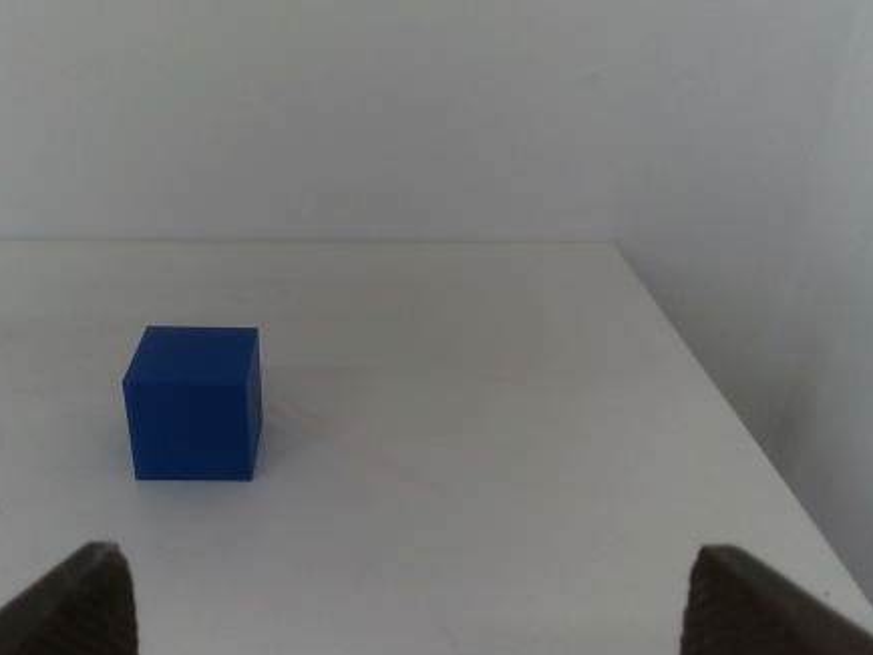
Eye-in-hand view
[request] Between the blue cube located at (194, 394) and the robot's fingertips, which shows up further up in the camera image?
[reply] the blue cube located at (194, 394)
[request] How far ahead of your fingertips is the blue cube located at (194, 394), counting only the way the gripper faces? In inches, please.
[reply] approx. 10.0 inches
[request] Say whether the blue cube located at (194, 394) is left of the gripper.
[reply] yes
